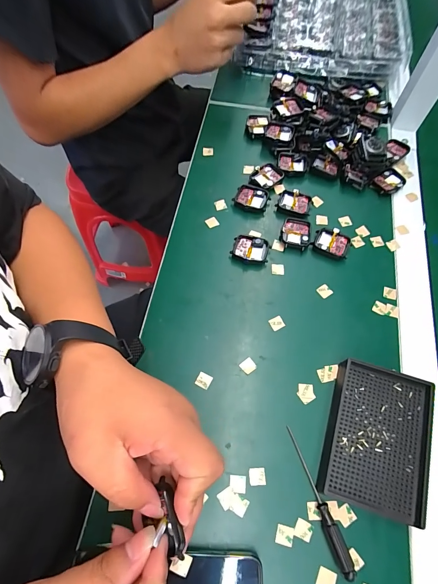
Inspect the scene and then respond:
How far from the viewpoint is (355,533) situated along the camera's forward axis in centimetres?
24.1

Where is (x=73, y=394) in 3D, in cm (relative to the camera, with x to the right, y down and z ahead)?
(-9.3, 6.7, 17.9)

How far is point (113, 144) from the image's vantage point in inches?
26.08

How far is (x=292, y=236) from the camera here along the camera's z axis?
0.407m

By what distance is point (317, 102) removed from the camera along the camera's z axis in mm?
520

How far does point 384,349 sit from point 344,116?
1.251 feet

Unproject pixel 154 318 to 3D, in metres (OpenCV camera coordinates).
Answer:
(-0.077, 0.035, 0.350)

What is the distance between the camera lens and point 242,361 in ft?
1.062

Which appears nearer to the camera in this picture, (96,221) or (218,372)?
(218,372)

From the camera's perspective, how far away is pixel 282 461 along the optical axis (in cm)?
27.1

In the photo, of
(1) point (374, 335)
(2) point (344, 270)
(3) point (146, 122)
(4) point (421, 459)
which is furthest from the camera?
(3) point (146, 122)

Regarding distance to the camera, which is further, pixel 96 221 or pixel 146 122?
pixel 96 221

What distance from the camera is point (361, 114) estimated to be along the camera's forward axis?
0.535m

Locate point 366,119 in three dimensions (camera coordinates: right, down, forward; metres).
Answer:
(0.237, -0.269, 0.527)

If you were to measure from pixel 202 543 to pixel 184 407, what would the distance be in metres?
0.159

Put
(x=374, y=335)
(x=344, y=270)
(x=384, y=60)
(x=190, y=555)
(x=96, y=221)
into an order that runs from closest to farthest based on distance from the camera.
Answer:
(x=190, y=555)
(x=374, y=335)
(x=344, y=270)
(x=384, y=60)
(x=96, y=221)

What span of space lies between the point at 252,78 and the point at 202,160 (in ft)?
0.714

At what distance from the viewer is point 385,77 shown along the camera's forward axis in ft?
1.877

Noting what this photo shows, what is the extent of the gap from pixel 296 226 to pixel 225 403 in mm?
253

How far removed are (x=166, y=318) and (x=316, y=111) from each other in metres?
0.405

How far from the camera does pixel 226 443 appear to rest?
0.280 meters

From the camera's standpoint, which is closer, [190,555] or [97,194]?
[190,555]

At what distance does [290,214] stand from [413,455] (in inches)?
12.57
